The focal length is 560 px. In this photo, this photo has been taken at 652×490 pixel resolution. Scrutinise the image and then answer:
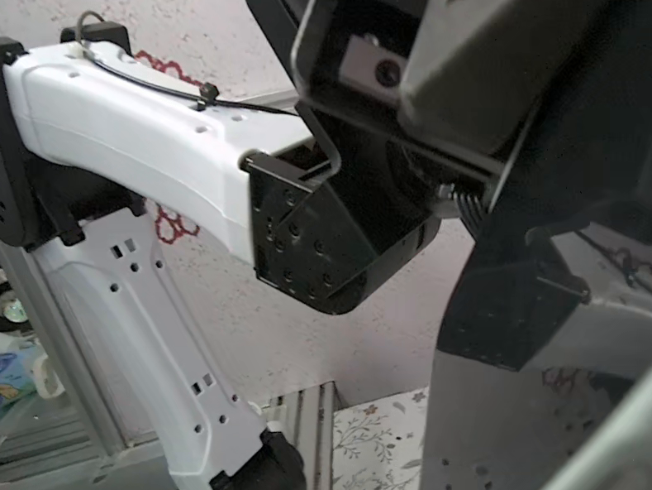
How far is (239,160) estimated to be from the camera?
0.265m

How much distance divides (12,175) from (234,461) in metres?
0.230

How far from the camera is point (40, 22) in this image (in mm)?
674

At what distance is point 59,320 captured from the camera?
743 millimetres

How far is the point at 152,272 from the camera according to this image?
0.429 metres

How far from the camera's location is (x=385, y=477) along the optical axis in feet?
1.924

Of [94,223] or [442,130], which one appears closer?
[442,130]

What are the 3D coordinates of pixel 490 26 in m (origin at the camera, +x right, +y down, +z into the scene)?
(0.026, -0.031, 0.082)

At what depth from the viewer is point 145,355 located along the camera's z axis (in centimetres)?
42.0

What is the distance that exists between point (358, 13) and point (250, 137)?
16.0 centimetres

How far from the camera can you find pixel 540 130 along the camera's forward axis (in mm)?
94

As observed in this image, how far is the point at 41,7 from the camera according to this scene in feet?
2.194

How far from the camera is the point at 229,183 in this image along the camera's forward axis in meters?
0.270

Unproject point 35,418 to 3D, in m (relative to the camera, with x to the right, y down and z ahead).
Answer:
(-0.429, 0.254, 0.963)

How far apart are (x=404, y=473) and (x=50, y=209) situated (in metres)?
0.401

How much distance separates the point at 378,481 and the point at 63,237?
1.229 feet

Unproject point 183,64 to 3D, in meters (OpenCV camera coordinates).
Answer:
(-0.147, -0.186, 0.679)

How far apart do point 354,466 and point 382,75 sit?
1.852ft

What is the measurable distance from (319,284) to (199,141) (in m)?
0.090
